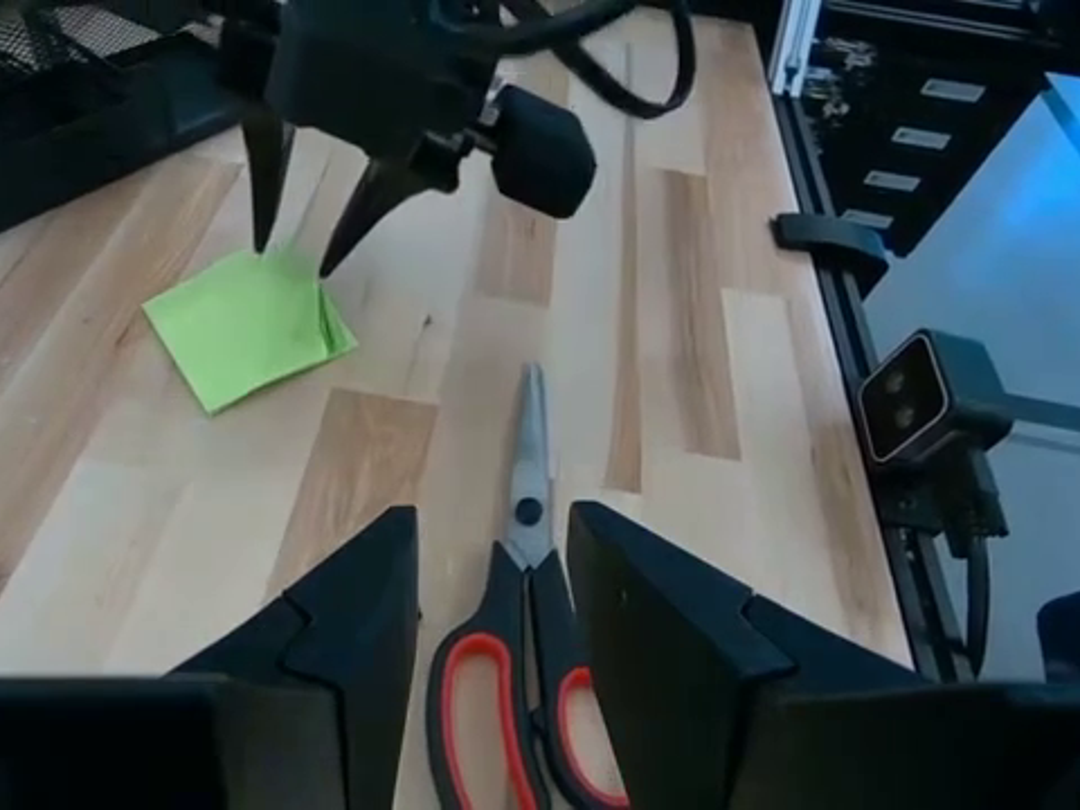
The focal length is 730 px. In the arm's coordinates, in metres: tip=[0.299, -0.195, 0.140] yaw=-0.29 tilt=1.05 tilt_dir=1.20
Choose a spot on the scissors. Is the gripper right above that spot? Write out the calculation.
Scissors: pixel (525, 572)
Going straight down, the gripper lands at: (398, 787)
Offset right in the picture ≈ 0.043 m
Offset up in the picture ≈ 0.072 m
Picture right, in the arm's axes = (cos(yaw), sin(yaw)) = (cos(-0.29), sin(-0.29)) = (0.958, -0.286)
Picture up, in the arm's axes = (-sin(yaw), cos(yaw)) = (0.286, 0.958)
Move = offset right × picture right + offset up × picture up = 0.043 × (0.958, -0.286) + 0.072 × (0.286, 0.958) = (0.062, 0.057) m
New position = tip + move = (0.299, -0.195) + (0.062, 0.057) = (0.361, -0.138) m
Distance to move = √(0.062² + 0.057²) = 0.084 m
Lined up (within 0.02 m)? 0.084 ≥ 0.02, so no
